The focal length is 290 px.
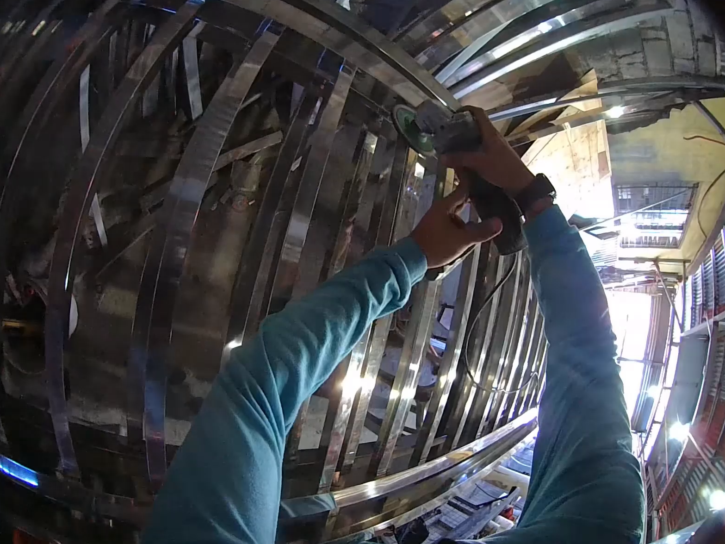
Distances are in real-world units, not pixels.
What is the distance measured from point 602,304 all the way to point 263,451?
38.4 centimetres

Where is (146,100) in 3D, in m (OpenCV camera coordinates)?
(-0.821, -0.666, 0.705)

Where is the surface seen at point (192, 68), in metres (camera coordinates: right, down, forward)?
(-0.595, -0.730, 0.683)

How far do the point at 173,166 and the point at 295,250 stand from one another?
0.93 m

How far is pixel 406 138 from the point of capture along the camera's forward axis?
37.3 cm

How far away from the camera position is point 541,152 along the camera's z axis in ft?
5.27

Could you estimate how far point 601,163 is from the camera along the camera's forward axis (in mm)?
1705

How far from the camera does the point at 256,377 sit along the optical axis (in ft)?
0.71

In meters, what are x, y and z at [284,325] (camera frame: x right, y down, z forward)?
(-0.071, 0.049, 0.253)

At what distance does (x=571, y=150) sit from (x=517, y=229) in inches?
78.46

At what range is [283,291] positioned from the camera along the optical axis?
12.29 inches

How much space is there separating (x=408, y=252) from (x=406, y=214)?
19.6 cm

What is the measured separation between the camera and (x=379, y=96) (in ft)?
1.53

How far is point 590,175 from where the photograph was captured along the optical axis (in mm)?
1841

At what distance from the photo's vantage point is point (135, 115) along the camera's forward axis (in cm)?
70.4

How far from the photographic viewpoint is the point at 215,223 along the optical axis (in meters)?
1.01
